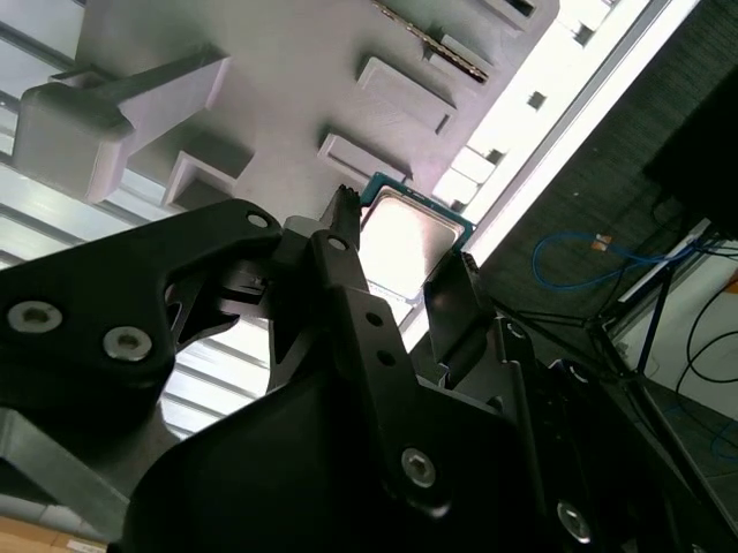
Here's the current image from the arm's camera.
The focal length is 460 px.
<question>Find the distance between the point at (454,340) and the camera. In centimetres, please.</question>
<answer>13.3 centimetres.</answer>
<question>Find the distance between the point at (224,172) and the camera. In centimetres, please.</question>
<answer>25.1 centimetres.</answer>
<question>Find the distance between the point at (476,327) and the camera. In centimetres, please.</question>
<answer>12.9 centimetres.</answer>
<question>Find the distance between the point at (203,90) and the camera. In centimetres, please.</question>
<answer>24.3 centimetres.</answer>
<question>Find the distance between the point at (484,112) and the camera. In centimetres, please.</question>
<answer>26.8 centimetres.</answer>
